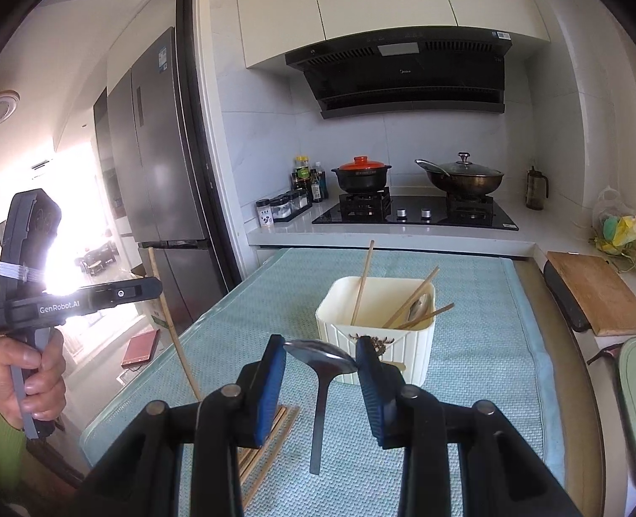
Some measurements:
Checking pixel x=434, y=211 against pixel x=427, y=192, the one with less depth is pixel x=434, y=211.
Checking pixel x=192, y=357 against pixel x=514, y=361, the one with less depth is pixel x=514, y=361.
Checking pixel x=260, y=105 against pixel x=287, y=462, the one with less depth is pixel x=287, y=462.
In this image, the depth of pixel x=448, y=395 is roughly 31cm.
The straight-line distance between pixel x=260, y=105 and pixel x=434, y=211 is 89cm.
